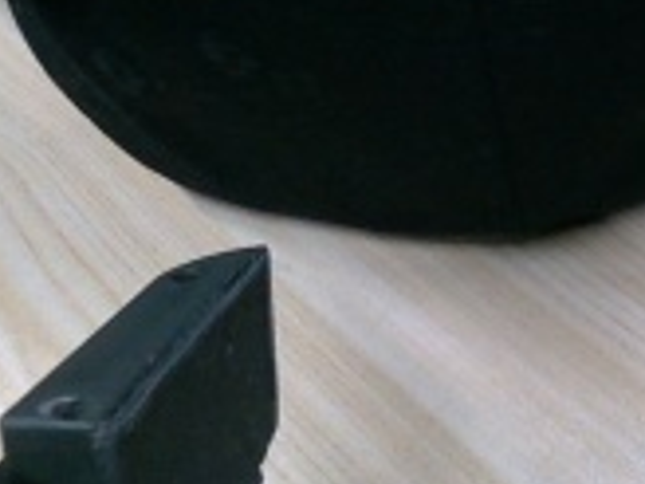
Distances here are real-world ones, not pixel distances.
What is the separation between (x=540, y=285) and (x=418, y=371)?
2.7cm

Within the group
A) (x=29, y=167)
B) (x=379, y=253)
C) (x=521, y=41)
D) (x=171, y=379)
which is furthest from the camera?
(x=29, y=167)

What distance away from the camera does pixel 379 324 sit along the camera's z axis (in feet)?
0.494

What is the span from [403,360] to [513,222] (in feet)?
0.100

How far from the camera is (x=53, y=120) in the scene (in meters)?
0.208

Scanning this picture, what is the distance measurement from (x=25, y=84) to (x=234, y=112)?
9.5 centimetres

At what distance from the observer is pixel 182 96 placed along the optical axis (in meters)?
0.144

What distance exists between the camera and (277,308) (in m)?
0.159

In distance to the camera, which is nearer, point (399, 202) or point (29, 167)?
point (399, 202)

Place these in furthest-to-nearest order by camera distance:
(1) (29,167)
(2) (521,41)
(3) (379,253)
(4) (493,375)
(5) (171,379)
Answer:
(1) (29,167), (3) (379,253), (4) (493,375), (2) (521,41), (5) (171,379)

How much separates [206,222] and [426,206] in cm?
4.9

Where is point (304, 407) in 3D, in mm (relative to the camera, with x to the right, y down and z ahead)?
(-2, 27, 144)

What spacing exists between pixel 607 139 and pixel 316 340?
6.2cm

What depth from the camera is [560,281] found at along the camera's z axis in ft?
0.483

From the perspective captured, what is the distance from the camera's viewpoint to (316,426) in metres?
0.141

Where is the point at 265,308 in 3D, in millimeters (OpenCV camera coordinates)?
(-5, 7, 94)

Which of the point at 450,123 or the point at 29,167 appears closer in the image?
the point at 450,123

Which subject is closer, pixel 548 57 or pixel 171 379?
pixel 171 379

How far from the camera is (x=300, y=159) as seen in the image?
14.9cm

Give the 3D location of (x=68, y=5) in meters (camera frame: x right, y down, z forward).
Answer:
(-0.035, -0.034, 0.133)

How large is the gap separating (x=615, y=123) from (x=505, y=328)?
1.70 inches

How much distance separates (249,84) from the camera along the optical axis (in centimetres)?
13.5

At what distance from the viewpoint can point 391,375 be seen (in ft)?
0.471
